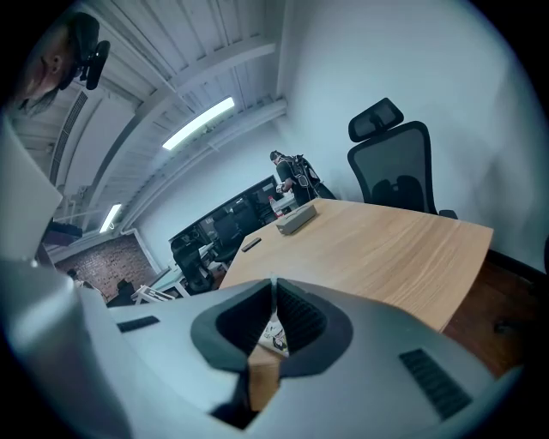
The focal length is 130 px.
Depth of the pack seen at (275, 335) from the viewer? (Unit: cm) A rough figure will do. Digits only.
19
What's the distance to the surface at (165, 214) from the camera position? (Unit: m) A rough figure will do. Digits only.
2.96
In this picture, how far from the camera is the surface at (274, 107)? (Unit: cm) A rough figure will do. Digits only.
211
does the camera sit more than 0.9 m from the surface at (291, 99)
yes
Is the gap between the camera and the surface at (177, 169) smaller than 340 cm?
yes
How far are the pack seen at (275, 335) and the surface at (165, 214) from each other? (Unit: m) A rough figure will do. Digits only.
4.10
